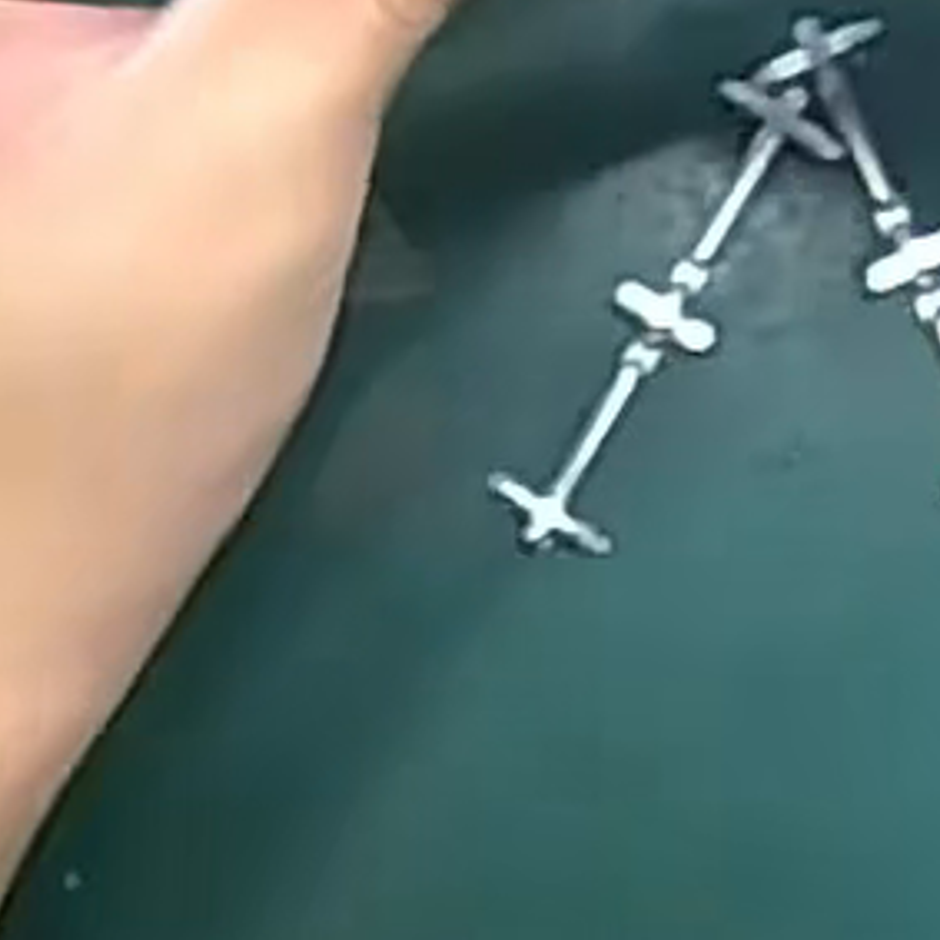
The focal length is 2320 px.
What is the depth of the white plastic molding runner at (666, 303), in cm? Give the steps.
Edges: (800, 93), (526, 551)
Physical size ~ 7.5 cm
Apparent size = sqrt((800 - 526)**2 + (551 - 93)**2) = 534 px
Distance = focal length * physical size / apparent size = 2320 * 7.5 / 534 = 32.6 cm
